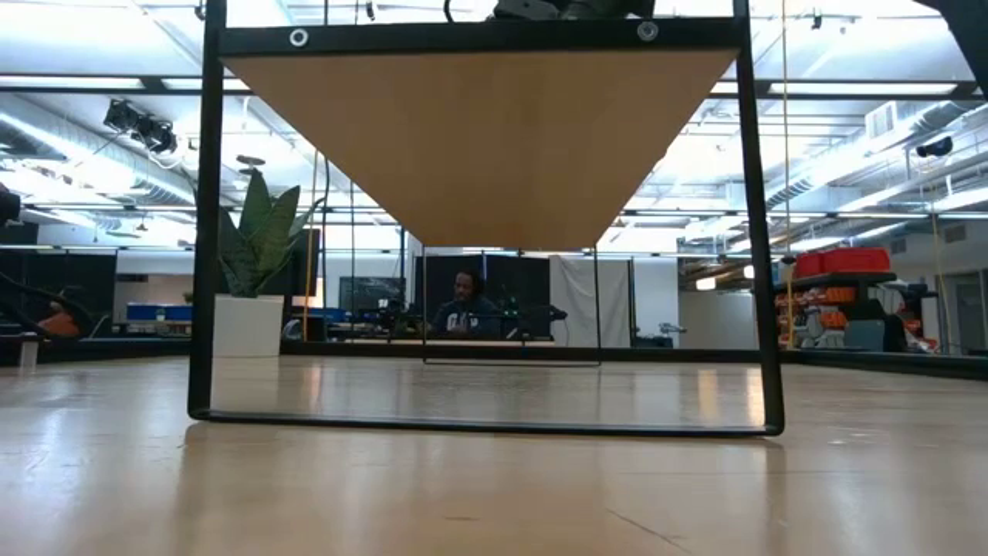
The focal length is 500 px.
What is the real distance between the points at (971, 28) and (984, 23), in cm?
1.3
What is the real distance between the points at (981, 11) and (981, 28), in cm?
1.3
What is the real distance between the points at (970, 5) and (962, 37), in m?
0.027
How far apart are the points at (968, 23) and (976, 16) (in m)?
0.010
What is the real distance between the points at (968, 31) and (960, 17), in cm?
1.4
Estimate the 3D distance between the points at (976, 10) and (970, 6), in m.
0.007
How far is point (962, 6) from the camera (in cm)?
41.5
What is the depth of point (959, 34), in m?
0.426
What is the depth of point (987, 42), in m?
0.404
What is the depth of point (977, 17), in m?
0.404
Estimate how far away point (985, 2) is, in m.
0.398
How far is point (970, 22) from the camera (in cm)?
41.2
